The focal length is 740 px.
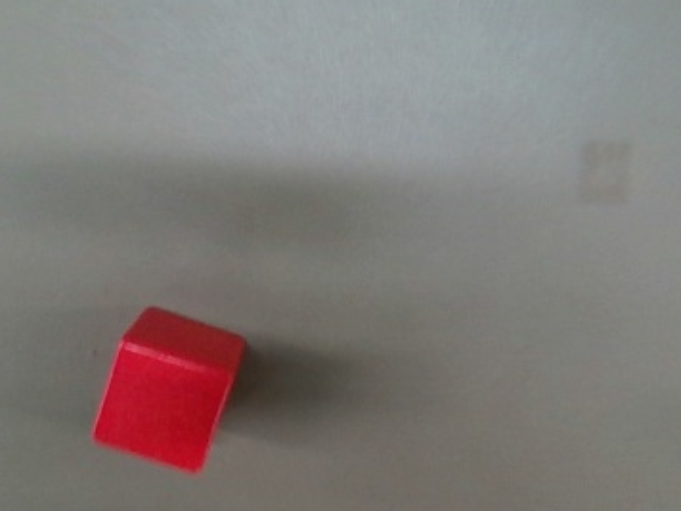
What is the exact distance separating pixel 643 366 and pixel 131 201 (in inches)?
10.14

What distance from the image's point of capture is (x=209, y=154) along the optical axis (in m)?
0.334

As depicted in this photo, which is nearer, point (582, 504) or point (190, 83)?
point (190, 83)

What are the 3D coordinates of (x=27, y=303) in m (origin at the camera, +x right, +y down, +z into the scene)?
(-0.148, 0.023, 0.345)

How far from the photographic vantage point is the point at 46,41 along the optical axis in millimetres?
321

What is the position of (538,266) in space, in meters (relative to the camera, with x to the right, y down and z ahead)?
(0.093, 0.005, 0.351)

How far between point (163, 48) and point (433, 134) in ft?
0.411

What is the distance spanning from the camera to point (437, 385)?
36.2cm

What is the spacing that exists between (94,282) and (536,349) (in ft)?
0.699

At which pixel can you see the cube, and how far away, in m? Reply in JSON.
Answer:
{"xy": [169, 389], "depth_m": 0.308}

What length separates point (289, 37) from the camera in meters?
0.325

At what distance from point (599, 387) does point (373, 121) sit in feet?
0.560

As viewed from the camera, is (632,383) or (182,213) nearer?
(182,213)

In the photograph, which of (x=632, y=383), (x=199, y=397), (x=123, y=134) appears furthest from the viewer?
(x=632, y=383)

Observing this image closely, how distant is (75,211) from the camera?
33.7cm

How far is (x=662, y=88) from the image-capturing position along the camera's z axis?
336mm

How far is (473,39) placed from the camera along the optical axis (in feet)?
1.076

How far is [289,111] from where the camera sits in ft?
1.088
